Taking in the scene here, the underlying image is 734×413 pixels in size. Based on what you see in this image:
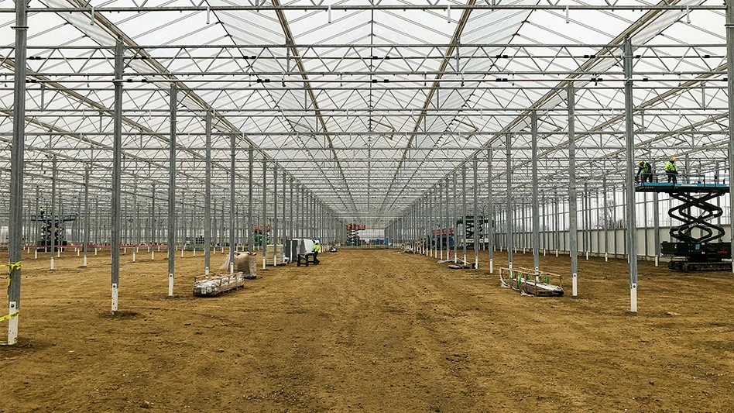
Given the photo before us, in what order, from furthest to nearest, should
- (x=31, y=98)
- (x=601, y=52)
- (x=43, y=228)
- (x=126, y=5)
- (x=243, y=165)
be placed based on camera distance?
1. (x=43, y=228)
2. (x=243, y=165)
3. (x=31, y=98)
4. (x=601, y=52)
5. (x=126, y=5)

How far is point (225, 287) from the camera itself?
716 inches

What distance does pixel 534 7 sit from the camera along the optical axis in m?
11.6

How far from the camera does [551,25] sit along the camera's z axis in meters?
15.5

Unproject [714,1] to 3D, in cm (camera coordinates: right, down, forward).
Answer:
(966, -571, 1474)

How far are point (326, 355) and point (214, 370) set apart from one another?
190 cm

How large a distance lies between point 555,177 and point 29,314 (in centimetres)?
3627

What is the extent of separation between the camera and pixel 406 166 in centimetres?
3834

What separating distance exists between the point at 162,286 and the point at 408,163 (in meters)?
21.7

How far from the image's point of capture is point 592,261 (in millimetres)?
37562

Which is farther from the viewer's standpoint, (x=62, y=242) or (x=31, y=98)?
(x=62, y=242)

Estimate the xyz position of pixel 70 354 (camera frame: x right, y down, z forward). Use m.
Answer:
(-5.00, 2.50, 8.95)

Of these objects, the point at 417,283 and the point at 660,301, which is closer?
the point at 660,301

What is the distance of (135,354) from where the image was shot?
9.02 meters

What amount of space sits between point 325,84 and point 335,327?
12.2 m

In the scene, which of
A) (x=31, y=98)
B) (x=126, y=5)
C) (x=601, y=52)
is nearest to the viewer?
(x=126, y=5)

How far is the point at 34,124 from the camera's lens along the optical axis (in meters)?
24.1

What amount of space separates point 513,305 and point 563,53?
8.51 metres

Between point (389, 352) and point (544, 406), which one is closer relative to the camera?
point (544, 406)

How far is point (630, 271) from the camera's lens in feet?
43.8

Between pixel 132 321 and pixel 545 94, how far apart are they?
54.7ft

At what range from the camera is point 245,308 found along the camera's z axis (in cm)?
1477

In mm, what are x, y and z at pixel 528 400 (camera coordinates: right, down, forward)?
(2004, 2412, 6578)
